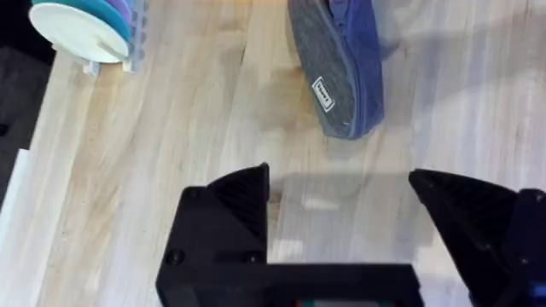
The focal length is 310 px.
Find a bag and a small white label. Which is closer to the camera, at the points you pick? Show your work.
Bag: at (334, 31), depth ~ 30.9 cm
Small white label: at (327, 101), depth ~ 35.2 cm
Depths: 30.9 < 35.2
Answer: bag
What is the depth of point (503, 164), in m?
0.346
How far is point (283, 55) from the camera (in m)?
0.418
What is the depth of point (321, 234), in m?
0.374
